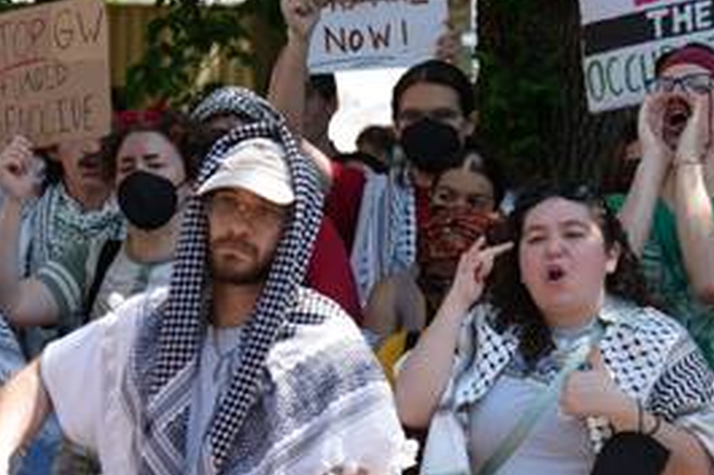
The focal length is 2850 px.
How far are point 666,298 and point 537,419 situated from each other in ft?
2.25

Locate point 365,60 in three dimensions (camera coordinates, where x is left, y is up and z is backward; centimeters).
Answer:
(-2, 53, -854)

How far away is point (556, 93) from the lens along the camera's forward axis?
9.41 m

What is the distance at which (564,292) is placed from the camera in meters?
6.15

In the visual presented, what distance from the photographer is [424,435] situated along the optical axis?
6.58 meters

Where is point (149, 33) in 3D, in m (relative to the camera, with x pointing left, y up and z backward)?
(0.69, 0.67, -9.41)

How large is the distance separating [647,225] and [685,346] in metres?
0.51

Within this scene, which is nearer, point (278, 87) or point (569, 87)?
point (278, 87)

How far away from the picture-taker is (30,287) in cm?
712

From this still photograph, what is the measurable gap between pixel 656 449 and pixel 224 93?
165cm

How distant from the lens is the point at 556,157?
939 centimetres

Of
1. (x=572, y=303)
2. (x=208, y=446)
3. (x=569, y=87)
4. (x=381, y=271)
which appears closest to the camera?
(x=208, y=446)

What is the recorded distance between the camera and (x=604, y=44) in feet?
27.2

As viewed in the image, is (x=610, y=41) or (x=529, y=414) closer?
(x=529, y=414)

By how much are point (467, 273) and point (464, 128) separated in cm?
168

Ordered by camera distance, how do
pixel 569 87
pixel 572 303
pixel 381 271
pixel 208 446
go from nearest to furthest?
1. pixel 208 446
2. pixel 572 303
3. pixel 381 271
4. pixel 569 87

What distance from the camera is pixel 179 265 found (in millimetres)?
5369

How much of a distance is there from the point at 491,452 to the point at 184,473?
1.08m

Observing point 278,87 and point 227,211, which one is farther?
point 278,87

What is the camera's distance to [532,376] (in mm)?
6155

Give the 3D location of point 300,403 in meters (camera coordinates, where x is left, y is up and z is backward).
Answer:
(0.10, -0.31, -5.25)

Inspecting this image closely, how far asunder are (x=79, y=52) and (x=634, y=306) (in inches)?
82.3

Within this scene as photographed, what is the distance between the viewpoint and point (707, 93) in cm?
690
